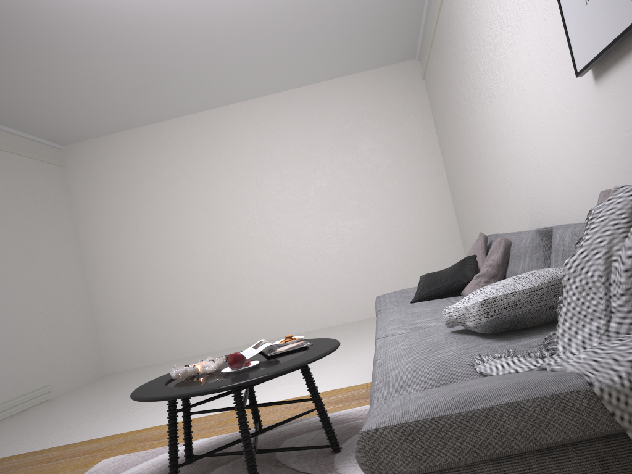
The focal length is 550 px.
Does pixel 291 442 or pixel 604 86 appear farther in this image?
pixel 291 442

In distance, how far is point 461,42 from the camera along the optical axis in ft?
15.1

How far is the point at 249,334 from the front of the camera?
7.32m

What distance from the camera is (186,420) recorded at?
8.53 ft

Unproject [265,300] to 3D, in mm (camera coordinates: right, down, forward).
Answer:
(-964, 846, 7310)

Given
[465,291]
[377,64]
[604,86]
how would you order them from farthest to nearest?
[377,64]
[465,291]
[604,86]

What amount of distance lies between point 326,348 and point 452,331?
0.60 meters

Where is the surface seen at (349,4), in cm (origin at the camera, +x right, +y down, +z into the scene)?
(11, -225, 529)

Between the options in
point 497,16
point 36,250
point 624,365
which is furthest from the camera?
point 36,250

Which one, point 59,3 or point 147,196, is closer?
point 59,3

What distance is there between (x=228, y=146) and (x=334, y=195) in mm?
1602

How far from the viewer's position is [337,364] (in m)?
4.44

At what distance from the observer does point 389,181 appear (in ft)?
23.7

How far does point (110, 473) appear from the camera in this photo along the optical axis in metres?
2.75

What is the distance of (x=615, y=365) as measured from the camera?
98cm

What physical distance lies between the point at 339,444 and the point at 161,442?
138 centimetres

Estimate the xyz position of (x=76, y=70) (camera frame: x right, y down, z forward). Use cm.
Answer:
(-258, -165, 539)

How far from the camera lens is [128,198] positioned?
7504 millimetres

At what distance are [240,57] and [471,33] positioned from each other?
2747 millimetres

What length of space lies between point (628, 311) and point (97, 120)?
700cm

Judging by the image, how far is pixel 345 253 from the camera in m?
7.24

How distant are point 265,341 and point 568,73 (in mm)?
1948

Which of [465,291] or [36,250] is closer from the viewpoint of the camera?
[465,291]
